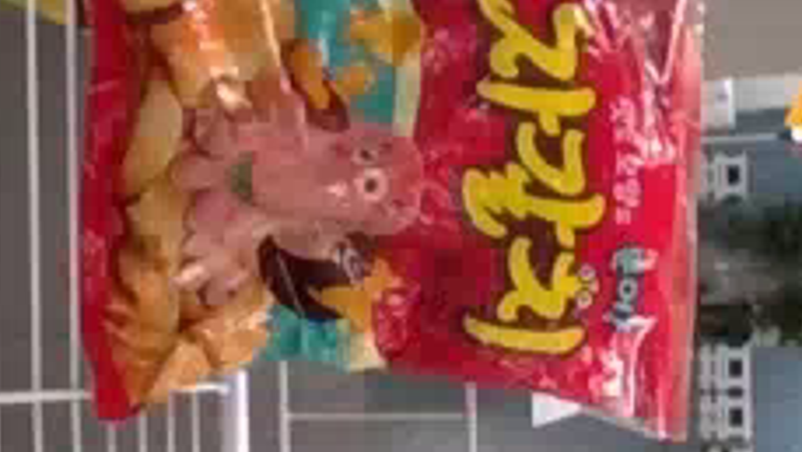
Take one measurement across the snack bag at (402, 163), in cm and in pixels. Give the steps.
Real size ≈ 21.5 cm
Edge pixels: (85, 153), (694, 173)
Size in the image = √((694 − 85)² + (173 − 153)²) = 609 px
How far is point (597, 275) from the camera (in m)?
0.469
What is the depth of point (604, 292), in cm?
47.1
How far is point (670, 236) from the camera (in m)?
0.494
